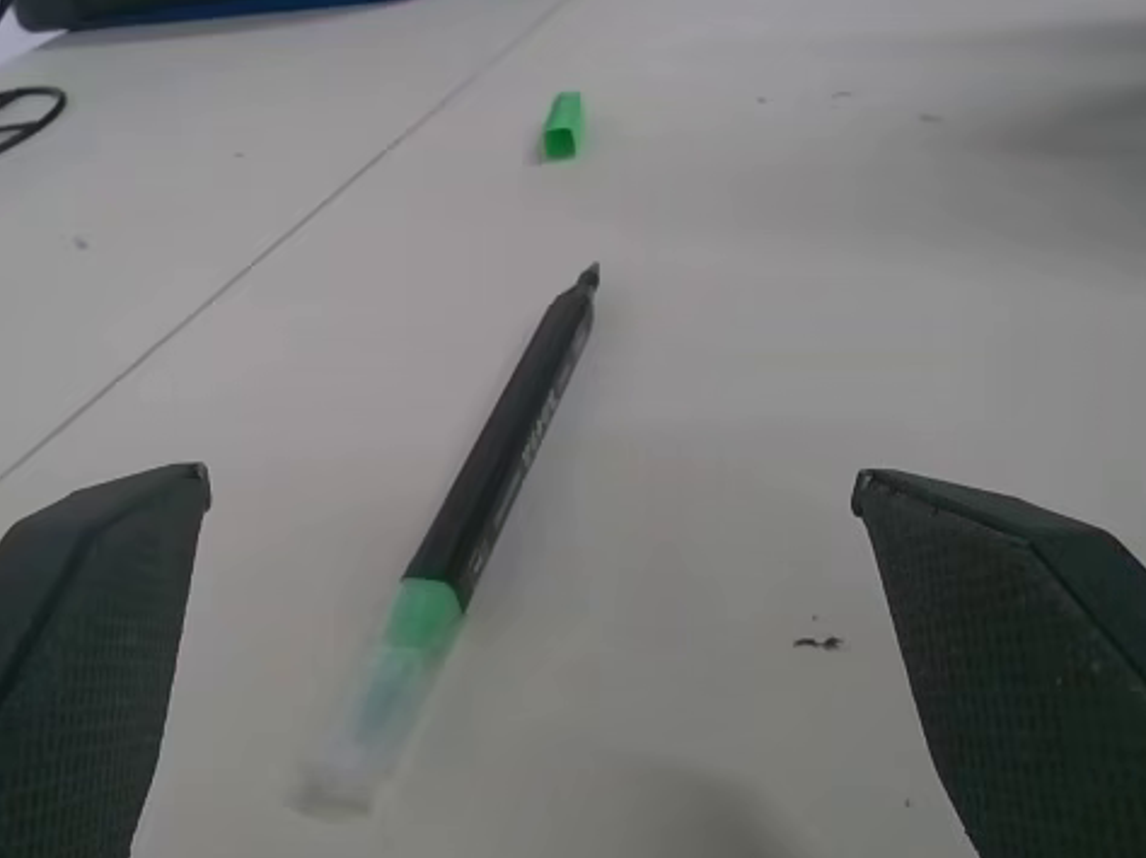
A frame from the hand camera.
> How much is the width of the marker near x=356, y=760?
Roughly 1 cm
